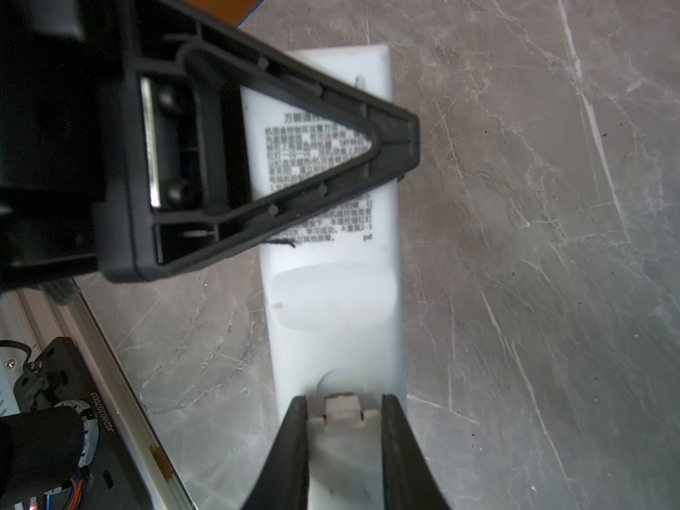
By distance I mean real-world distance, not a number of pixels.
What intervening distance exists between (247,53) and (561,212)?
257 mm

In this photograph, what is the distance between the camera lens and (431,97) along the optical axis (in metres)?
0.286

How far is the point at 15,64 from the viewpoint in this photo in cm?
5.3

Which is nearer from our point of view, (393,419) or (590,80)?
(393,419)

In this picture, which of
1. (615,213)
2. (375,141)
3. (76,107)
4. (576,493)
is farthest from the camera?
(615,213)

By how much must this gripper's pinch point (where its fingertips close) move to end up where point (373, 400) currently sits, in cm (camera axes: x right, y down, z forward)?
(0.9, -0.2, 0.3)

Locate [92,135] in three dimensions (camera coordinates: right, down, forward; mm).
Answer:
(-55, -25, 66)

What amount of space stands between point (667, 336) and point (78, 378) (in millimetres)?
506

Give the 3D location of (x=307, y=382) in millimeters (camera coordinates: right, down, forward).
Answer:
(-11, 40, 98)

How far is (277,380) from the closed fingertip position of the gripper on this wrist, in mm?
26

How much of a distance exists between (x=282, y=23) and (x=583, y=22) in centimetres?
33.9

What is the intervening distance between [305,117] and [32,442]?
33.2 cm

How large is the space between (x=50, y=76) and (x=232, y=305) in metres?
0.244

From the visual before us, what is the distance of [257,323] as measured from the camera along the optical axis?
27.3 cm

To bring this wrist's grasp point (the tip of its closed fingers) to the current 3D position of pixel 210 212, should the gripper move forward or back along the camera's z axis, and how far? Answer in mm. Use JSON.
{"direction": "back", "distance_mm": 19}

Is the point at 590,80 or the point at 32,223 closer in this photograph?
the point at 32,223

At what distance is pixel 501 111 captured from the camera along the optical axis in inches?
10.35

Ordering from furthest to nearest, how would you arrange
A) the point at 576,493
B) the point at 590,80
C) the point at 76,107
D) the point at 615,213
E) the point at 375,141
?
the point at 590,80 → the point at 615,213 → the point at 576,493 → the point at 375,141 → the point at 76,107

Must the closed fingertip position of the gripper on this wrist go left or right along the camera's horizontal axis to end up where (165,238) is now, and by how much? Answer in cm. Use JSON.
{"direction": "left", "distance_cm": 4.5}

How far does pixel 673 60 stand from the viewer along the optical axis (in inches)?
9.18

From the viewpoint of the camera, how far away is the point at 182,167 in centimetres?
7.7

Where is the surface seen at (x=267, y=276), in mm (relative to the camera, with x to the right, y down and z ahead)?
(-24, 6, 97)

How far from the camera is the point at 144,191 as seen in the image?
0.068 meters

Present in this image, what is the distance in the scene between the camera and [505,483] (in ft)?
0.640

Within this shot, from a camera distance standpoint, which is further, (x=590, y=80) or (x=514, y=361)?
(x=590, y=80)

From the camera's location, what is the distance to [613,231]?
214mm

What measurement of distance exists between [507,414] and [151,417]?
30.7cm
